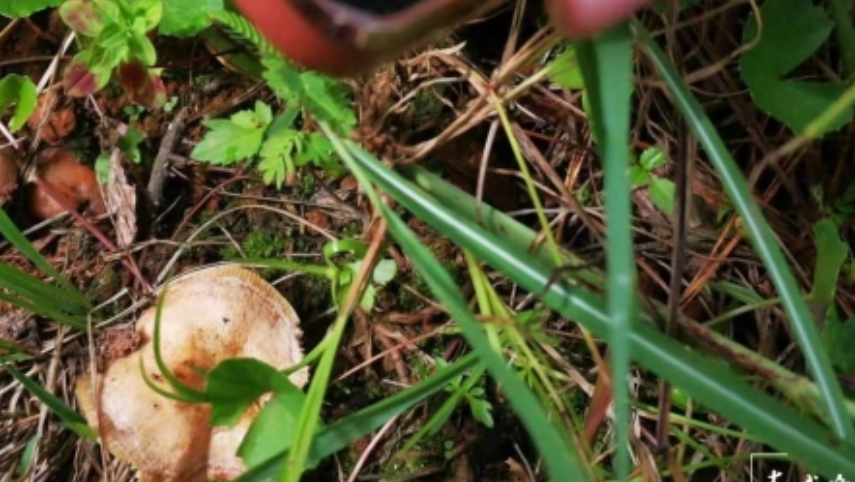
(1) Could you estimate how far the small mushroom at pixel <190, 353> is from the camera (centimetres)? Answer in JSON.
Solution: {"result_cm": 33}
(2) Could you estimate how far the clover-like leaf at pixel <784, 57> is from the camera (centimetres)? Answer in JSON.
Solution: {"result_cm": 32}
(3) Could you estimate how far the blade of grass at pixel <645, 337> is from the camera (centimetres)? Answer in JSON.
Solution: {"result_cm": 26}
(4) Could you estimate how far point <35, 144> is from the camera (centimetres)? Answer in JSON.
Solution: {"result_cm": 36}
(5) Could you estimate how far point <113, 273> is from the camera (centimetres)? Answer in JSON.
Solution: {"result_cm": 35}
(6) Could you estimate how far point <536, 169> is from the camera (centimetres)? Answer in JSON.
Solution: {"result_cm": 34}
